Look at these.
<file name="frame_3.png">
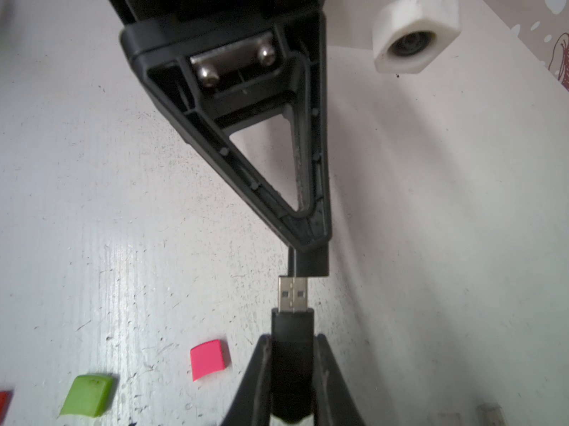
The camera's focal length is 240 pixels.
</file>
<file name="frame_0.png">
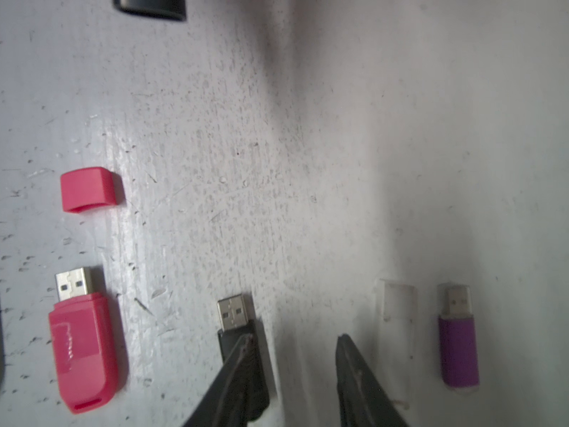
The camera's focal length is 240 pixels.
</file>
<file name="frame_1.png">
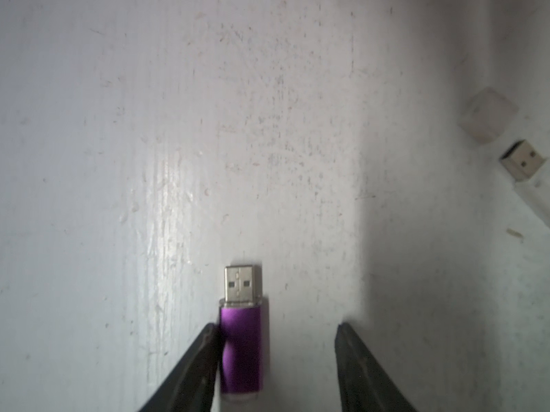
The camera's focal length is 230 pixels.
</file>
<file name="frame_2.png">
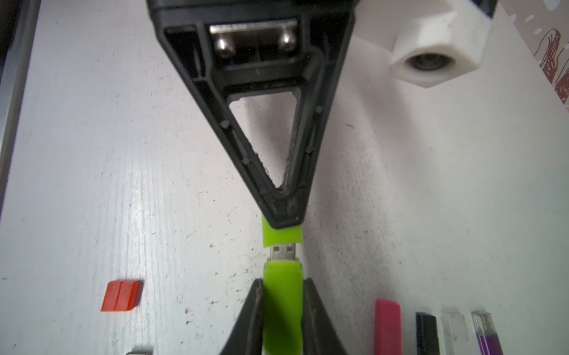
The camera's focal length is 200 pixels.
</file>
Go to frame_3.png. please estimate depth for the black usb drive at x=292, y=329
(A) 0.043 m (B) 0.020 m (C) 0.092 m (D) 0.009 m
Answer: (C)
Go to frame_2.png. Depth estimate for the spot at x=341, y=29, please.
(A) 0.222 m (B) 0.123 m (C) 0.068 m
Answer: (C)
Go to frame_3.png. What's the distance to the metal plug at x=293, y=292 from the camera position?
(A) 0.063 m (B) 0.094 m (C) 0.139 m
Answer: (B)
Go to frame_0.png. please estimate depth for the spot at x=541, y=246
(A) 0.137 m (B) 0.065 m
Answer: (A)
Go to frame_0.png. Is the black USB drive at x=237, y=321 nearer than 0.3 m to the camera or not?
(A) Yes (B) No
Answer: (A)
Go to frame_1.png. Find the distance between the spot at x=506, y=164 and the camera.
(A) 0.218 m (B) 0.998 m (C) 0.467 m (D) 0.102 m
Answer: (D)
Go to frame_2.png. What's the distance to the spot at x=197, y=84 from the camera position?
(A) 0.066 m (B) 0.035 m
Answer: (A)
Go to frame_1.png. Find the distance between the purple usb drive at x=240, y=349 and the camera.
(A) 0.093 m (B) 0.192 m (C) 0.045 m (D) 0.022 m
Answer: (A)
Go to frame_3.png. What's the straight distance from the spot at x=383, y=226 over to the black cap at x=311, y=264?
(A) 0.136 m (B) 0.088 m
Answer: (A)
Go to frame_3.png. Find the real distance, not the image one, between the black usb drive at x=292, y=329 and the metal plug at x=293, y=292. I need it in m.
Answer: 0.012 m
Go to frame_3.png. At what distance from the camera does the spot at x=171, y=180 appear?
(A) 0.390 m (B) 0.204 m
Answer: (B)
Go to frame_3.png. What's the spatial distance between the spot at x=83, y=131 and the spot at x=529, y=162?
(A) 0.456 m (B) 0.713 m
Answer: (A)
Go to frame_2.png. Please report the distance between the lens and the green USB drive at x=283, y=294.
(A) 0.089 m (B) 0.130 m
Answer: (A)
